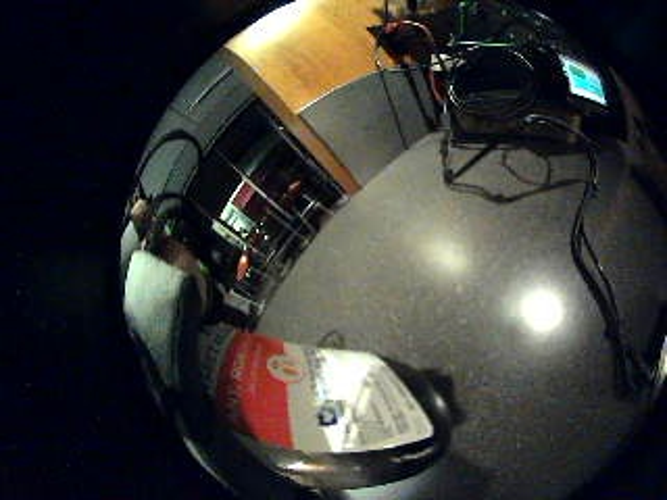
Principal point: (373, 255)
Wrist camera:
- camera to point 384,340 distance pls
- 13.2 cm.
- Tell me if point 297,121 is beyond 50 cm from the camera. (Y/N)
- N.
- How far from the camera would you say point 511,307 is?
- 8.9 cm.
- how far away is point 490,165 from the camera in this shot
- 17.0 cm.
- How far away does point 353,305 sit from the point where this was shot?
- 17.4 cm.
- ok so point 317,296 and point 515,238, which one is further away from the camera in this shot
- Point 317,296.
